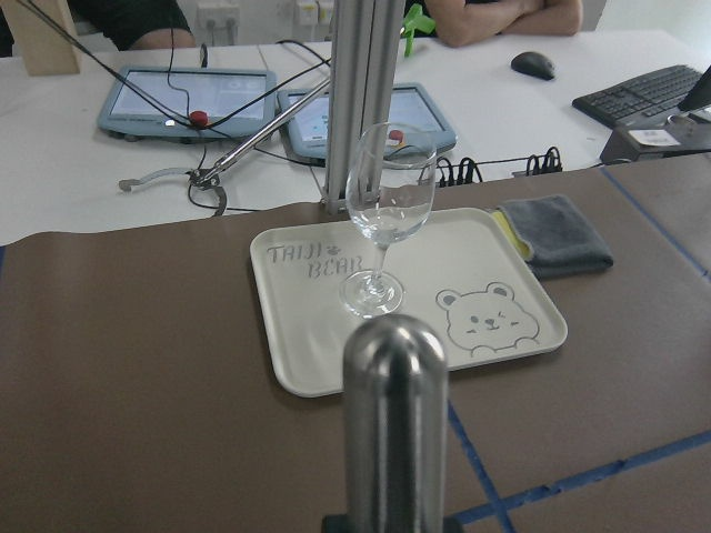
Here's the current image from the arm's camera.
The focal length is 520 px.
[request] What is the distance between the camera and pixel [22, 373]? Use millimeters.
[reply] 460 millimeters.
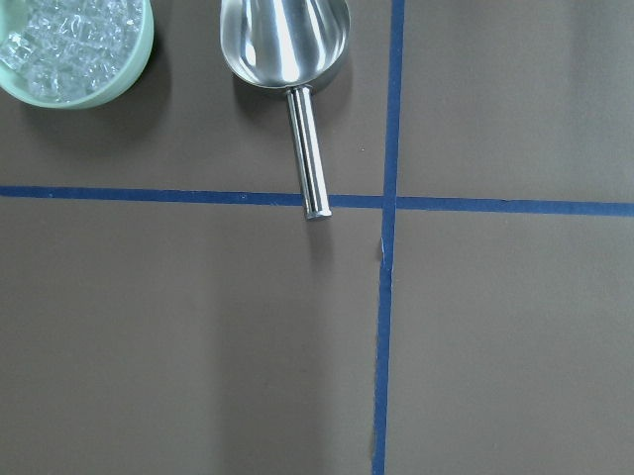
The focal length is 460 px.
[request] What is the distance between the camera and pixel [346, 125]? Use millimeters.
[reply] 368 millimeters.
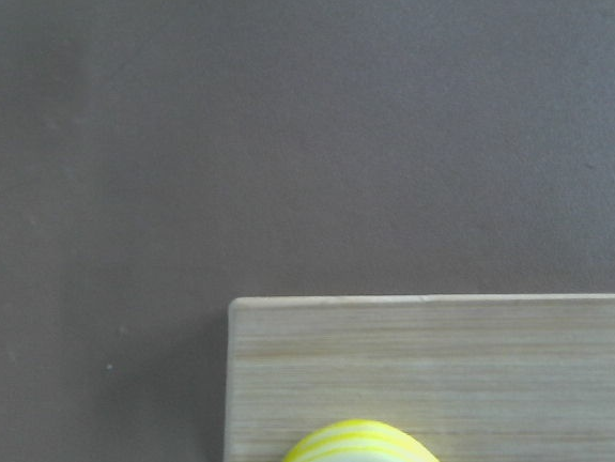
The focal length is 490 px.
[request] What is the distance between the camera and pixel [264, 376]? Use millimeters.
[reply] 164 millimeters.
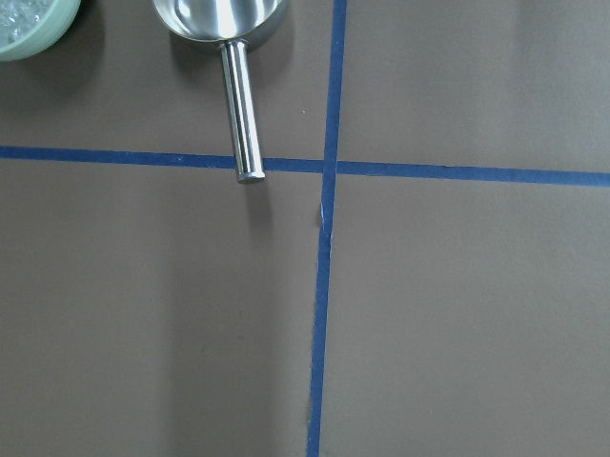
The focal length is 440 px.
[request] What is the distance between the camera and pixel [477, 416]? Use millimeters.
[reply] 341 millimeters.
